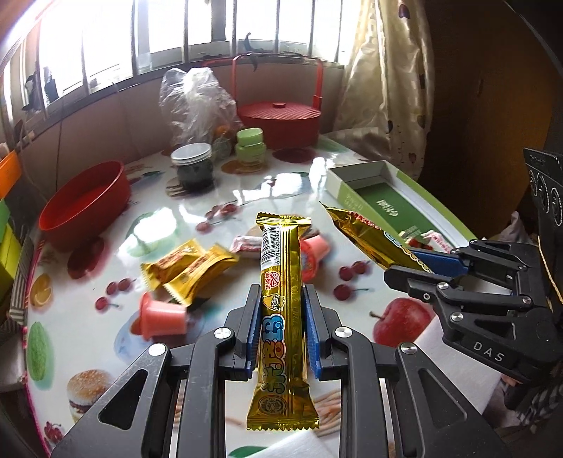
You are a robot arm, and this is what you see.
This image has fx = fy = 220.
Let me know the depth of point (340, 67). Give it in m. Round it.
0.62

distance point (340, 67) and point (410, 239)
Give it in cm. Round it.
76

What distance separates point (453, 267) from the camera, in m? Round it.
0.12

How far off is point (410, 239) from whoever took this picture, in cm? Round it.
24

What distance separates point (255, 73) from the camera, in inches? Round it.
19

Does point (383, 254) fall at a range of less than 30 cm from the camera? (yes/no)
Yes

